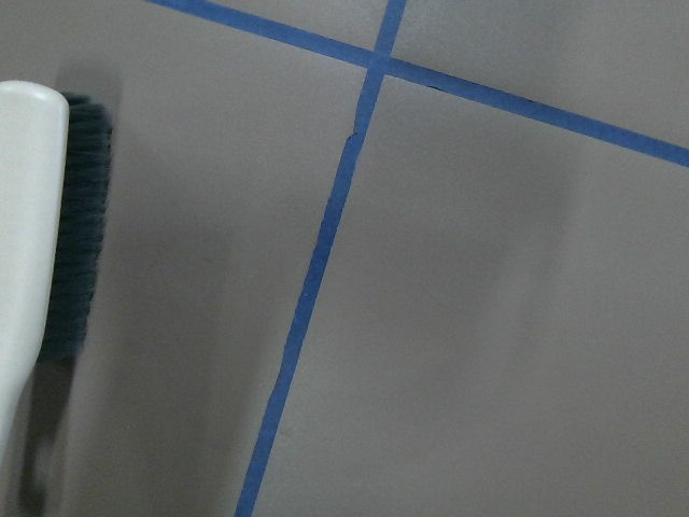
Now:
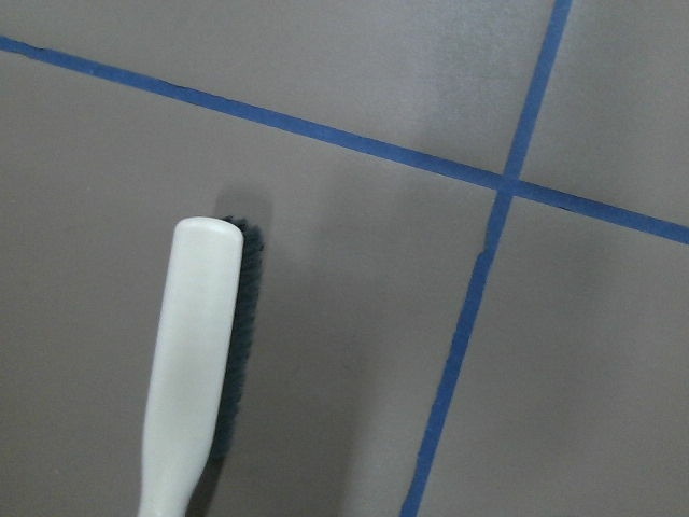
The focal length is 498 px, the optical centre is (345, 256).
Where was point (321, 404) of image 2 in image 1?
[181, 300]
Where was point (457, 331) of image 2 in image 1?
[325, 219]
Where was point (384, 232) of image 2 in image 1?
[247, 113]
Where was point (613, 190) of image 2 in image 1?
[486, 69]
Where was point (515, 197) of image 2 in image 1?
[386, 76]
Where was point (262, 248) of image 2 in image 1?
[110, 130]
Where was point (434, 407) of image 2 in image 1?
[301, 299]
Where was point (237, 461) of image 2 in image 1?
[91, 364]
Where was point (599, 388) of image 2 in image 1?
[467, 275]
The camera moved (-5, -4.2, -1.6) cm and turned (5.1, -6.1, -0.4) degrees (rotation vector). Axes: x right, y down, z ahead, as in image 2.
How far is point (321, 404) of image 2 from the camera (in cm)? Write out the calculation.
In image 1: (181, 300)
Lens distortion: small
With the camera's turn undone = (181, 300) rotated by (-5.1, 6.1, 0.4) degrees = (236, 342)
Disparity in x = 236 - 321 = -85 px
Pixels from centre = 236 - 345 = -109 px
Depth = (focal length * move right - pixels from centre * move ahead) / disparity = (498 * (-5) - (-109) * (-1.6)) / (-85) = (-2490 - 174.4) / (-85) = -2664.4 / (-85) = 31.3 cm
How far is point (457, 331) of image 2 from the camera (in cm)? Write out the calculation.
In image 1: (325, 219)
Lens distortion: small
With the camera's turn undone = (325, 219) rotated by (-5.1, 6.1, 0.4) degrees = (378, 263)
Disparity in x = 378 - 457 = -79 px
Pixels from centre = 378 - 345 = 33 px
Depth = (focal length * move right - pixels from centre * move ahead) / disparity = (498 * (-5) - 33 * (-1.6)) / (-79) = (-2490 - (-52.8)) / (-79) = -2437.2 / (-79) = 30.9 cm
